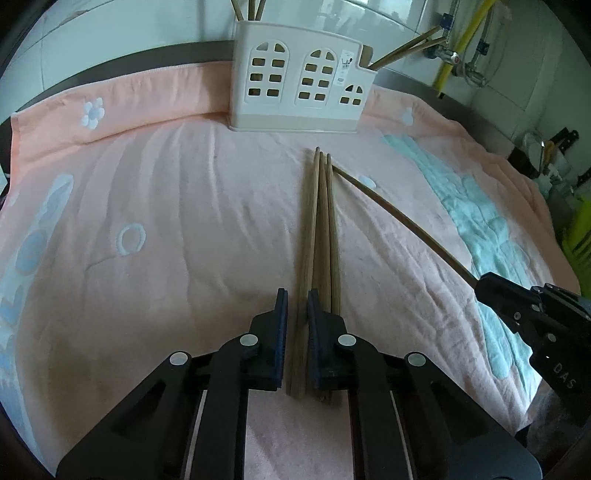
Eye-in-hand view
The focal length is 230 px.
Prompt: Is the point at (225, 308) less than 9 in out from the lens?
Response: yes

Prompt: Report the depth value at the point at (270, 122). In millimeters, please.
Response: That's 258 mm.

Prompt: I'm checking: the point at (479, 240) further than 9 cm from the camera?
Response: yes

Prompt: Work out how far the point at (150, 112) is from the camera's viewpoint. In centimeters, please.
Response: Somewhere near 22.2 cm.

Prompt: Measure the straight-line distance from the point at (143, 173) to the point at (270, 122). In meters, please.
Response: About 0.164 m, straight-line.

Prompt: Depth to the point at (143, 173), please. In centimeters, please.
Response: Roughly 17.7 cm.

